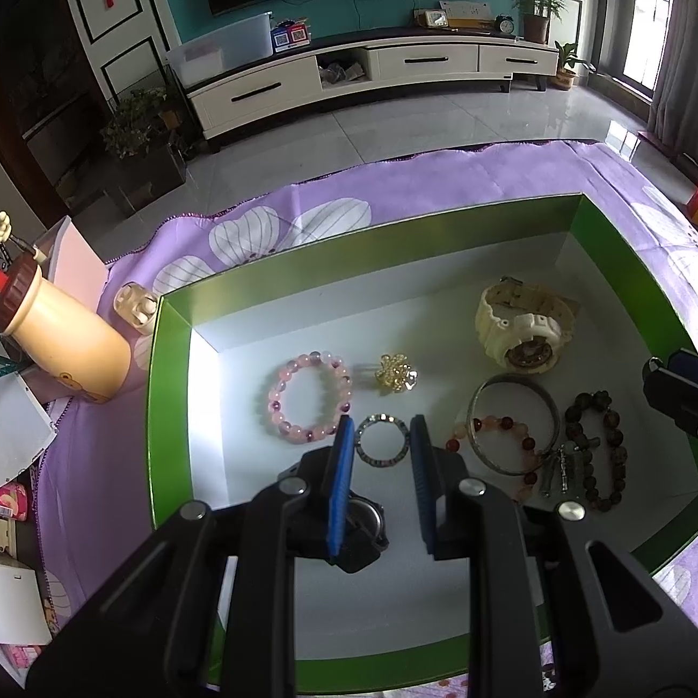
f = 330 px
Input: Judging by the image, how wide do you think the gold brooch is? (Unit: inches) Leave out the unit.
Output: 1.0
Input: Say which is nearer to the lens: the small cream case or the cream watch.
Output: cream watch
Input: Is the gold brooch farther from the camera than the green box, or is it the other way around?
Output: gold brooch
